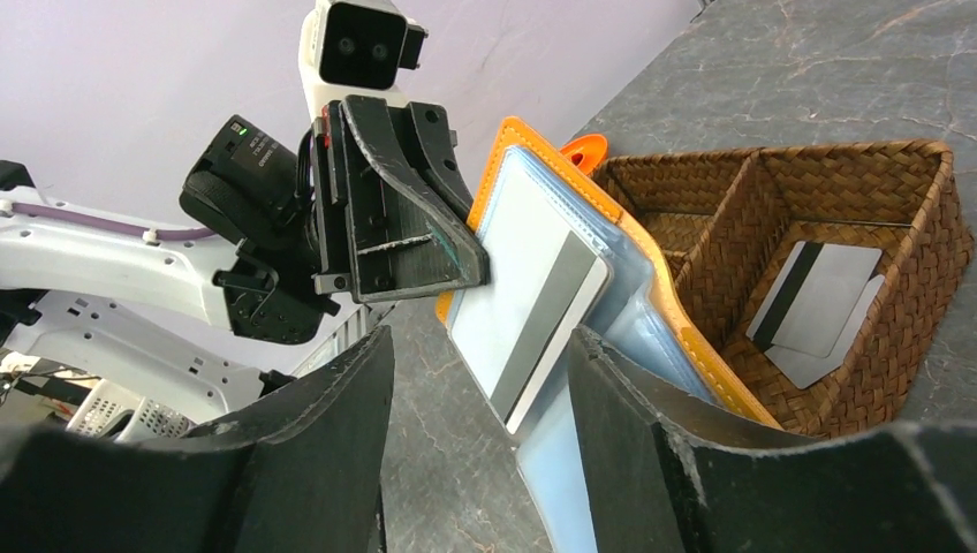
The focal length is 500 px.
Operator: Lateral shift needed to align the end effector with the woven tray @ (856, 195)?
Robot: Right 24.6 cm.
Operator: The woven tray @ (856, 195) — how far ahead of the fingertips along the approach axis?
Robot: Around 16.7 cm.
